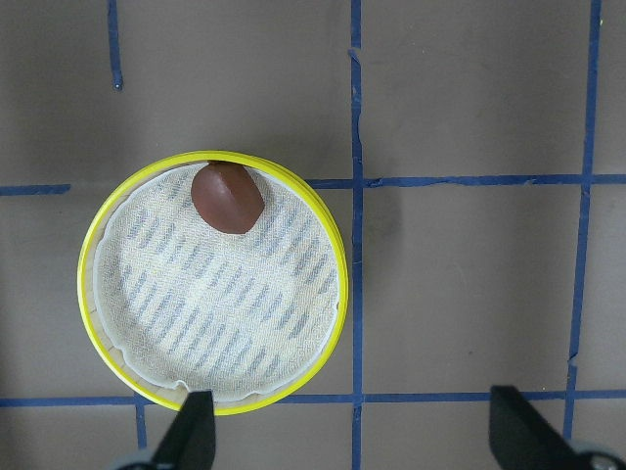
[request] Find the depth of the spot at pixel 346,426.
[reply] 51.0 centimeters
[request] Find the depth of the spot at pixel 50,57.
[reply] 45.1 centimeters
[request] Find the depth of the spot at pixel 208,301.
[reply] 40.3 centimeters
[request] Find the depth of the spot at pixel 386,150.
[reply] 46.3 centimeters
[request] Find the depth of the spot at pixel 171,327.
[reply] 40.5 centimeters
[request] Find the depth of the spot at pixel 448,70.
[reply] 45.1 centimeters
